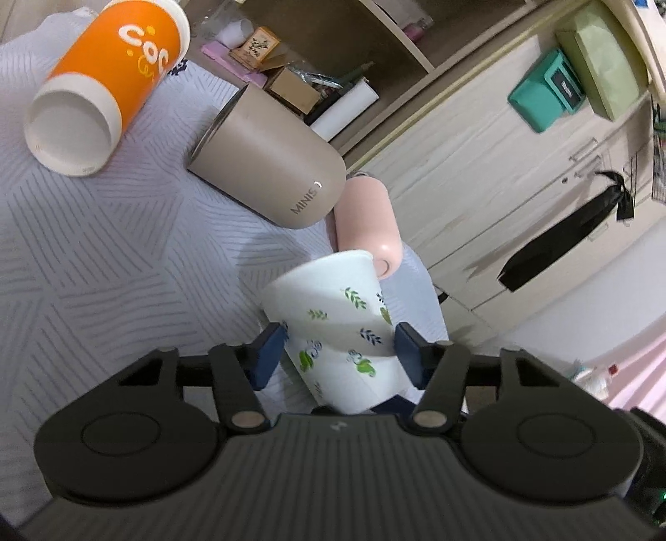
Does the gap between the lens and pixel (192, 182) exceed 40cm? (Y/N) N
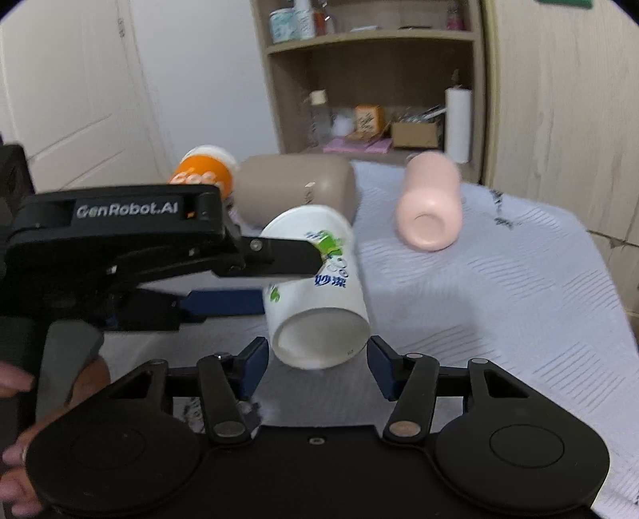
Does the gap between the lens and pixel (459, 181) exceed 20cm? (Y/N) Y
